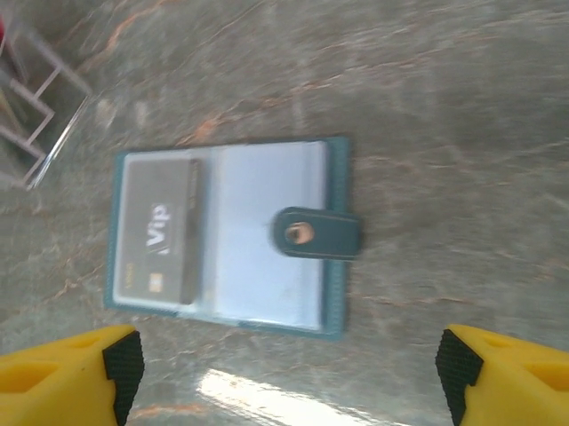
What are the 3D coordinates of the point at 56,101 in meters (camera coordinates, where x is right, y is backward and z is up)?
(-0.181, -0.269, 0.085)

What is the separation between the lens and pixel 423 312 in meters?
0.163

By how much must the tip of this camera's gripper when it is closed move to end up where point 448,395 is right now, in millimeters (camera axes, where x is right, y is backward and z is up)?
(40, 6, -12)

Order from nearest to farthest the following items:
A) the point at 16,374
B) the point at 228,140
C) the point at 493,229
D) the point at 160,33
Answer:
1. the point at 16,374
2. the point at 493,229
3. the point at 228,140
4. the point at 160,33

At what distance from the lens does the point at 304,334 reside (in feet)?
0.593

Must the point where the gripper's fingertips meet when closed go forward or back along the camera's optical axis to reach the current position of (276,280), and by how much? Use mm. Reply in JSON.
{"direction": "forward", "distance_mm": 87}

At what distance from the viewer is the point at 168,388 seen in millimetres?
211

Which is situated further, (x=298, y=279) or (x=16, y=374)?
(x=298, y=279)

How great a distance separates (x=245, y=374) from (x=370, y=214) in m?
0.112

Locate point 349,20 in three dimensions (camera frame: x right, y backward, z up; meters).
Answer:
(0.034, -0.189, 0.104)

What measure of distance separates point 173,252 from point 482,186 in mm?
167

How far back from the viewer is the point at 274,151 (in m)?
0.187

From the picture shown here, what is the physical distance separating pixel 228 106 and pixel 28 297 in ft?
0.699

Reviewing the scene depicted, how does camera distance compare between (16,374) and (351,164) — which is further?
(351,164)

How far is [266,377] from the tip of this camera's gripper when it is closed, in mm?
111

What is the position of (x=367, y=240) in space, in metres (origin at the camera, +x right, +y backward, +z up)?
(0.040, -0.176, -0.016)

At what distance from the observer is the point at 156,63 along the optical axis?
23.7cm

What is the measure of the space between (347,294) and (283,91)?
118mm

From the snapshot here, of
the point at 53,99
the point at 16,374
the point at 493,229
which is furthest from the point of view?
the point at 53,99

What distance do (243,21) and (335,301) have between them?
0.576 ft

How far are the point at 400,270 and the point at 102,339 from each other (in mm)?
132

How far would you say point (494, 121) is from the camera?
6.29 inches

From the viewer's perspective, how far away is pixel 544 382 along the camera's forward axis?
0.229ft

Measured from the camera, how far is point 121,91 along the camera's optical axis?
246 mm

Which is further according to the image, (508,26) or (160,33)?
(160,33)

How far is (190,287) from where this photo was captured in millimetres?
199

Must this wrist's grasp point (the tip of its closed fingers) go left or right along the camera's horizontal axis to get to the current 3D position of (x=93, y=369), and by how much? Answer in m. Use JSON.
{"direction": "left", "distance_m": 0.041}
